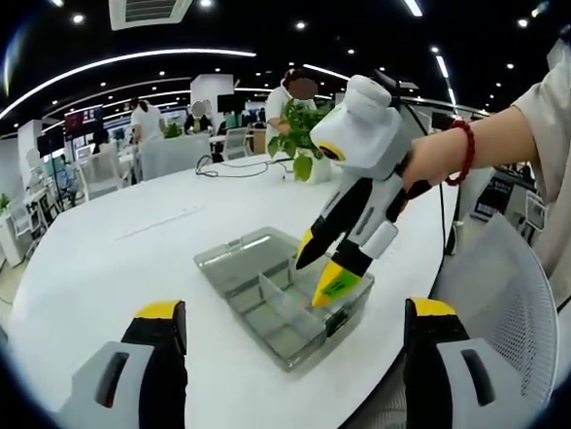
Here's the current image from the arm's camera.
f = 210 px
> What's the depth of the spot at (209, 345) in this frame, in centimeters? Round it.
roughly 20 cm
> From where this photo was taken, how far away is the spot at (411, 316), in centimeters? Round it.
roughly 8 cm
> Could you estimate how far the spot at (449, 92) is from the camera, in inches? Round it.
roughly 141 in
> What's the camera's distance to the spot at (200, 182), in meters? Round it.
roughly 0.82 m
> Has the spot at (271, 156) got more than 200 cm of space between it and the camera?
no
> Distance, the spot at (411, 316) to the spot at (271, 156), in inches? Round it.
roughly 27 in
